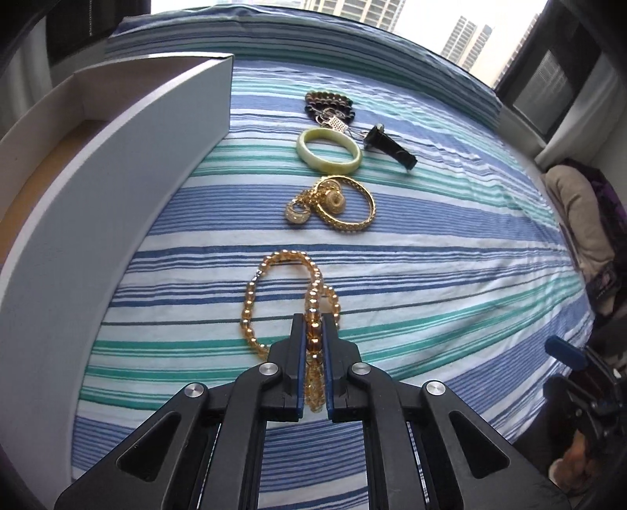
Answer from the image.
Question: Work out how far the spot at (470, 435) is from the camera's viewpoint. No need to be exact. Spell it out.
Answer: four centimetres

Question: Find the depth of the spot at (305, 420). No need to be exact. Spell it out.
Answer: thirteen centimetres

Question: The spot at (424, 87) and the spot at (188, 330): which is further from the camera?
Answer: the spot at (424, 87)

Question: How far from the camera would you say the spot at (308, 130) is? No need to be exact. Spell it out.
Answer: twenty-five centimetres

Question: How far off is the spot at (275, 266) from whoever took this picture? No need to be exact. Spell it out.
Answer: eighteen centimetres

